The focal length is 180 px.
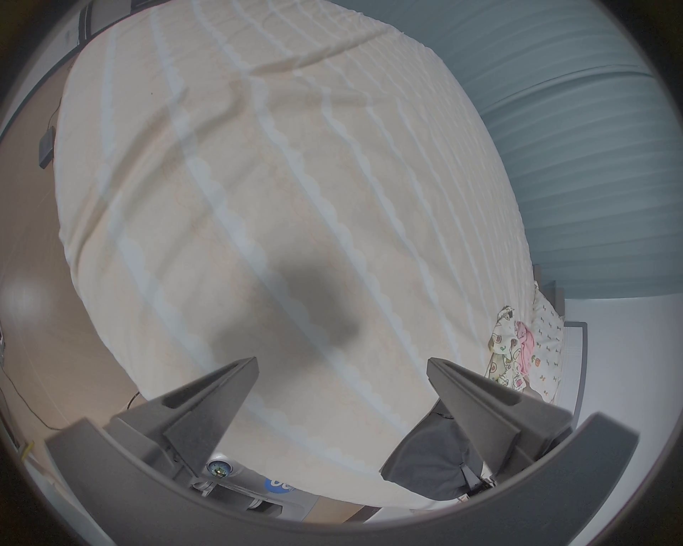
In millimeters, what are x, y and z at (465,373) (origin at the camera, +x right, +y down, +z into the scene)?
(54, 43, 65)

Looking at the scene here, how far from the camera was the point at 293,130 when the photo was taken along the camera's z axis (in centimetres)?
15.2

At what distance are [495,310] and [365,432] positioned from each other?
0.449 m

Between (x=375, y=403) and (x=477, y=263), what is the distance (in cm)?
33.6

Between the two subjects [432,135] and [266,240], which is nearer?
[266,240]

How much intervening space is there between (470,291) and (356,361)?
0.273m

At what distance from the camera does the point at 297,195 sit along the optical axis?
152mm

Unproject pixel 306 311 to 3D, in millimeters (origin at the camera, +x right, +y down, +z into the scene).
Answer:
(-29, 32, 150)

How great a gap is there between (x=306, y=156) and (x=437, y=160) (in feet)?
0.862

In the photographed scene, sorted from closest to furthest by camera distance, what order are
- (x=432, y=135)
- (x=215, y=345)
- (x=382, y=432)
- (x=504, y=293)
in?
(x=215, y=345) < (x=382, y=432) < (x=432, y=135) < (x=504, y=293)

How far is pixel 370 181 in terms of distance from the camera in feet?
0.639

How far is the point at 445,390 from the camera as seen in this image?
71mm

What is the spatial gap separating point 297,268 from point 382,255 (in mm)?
95

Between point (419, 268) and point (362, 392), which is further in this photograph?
point (419, 268)

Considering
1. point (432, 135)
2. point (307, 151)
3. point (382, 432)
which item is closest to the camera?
point (307, 151)

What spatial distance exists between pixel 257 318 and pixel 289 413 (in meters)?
0.090

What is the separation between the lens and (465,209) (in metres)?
0.320

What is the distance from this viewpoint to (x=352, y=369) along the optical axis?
0.169 metres

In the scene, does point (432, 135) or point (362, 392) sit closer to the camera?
point (362, 392)

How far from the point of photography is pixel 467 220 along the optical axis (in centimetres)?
32.0

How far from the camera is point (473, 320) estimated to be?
0.312 metres

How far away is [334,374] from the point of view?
15.9 centimetres

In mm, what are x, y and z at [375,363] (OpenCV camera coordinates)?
(37, 97, 184)
